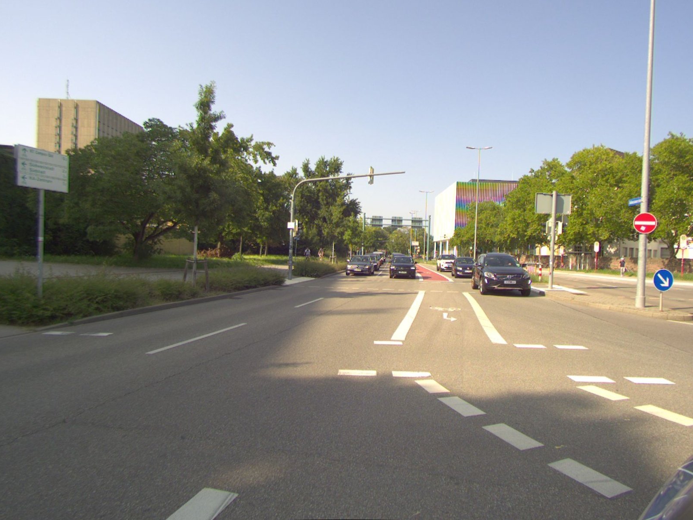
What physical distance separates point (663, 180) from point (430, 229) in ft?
102

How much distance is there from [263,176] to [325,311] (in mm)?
29025

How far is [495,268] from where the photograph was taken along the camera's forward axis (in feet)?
56.4

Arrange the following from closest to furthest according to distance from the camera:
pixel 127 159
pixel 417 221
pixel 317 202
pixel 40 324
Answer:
pixel 40 324 → pixel 127 159 → pixel 417 221 → pixel 317 202

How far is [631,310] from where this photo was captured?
1215 centimetres

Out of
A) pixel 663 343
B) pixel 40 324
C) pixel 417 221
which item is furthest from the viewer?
pixel 417 221

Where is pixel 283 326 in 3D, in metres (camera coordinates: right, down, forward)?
(-1.29, 1.31, 8.81)

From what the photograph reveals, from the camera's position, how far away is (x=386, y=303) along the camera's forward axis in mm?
13345

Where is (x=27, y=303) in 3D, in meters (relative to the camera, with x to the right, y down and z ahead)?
(-6.14, 0.80, 8.30)

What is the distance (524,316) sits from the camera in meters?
10.7

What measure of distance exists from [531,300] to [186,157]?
40.4 ft

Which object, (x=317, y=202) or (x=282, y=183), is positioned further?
(x=317, y=202)

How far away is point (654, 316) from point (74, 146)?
77.4ft

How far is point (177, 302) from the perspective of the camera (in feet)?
39.0

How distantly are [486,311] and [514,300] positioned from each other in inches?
137

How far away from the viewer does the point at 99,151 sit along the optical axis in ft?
67.4

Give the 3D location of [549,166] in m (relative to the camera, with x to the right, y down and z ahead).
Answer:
(34.87, -15.44, 73.52)

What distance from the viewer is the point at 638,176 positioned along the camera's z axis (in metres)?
52.6

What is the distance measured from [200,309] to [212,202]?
3.84 meters

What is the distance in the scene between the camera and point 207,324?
900 cm

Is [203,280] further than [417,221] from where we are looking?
No

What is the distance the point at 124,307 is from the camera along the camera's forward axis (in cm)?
1030

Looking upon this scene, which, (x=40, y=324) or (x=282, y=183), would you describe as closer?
(x=40, y=324)
